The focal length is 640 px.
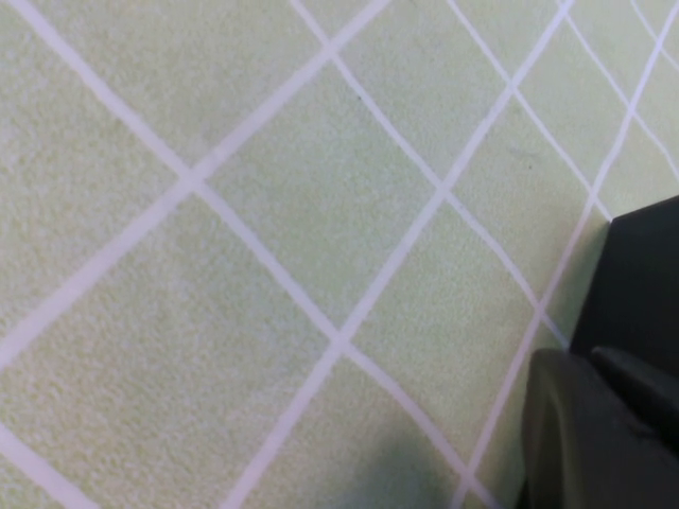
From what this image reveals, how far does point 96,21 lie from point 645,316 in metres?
0.126

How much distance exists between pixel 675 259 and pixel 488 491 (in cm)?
6.8

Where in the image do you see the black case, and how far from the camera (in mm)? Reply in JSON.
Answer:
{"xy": [642, 276], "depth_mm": 153}

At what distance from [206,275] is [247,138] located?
0.028 metres

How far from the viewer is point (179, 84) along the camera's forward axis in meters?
0.112

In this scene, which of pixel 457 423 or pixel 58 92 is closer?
pixel 58 92

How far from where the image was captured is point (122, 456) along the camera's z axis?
0.298 feet

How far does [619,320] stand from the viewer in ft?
0.491

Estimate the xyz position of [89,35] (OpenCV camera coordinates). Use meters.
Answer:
(-0.040, -0.037, 0.104)

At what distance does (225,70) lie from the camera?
118mm

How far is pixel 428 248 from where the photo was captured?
13.7 cm

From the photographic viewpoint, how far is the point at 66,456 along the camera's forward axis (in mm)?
87

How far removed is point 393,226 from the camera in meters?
0.133

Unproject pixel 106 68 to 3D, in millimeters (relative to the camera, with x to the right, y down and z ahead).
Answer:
(-37, -31, 104)

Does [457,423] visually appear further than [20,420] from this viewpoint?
Yes

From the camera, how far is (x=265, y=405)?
0.105 meters

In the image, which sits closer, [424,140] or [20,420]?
[20,420]

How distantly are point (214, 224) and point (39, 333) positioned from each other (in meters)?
0.033
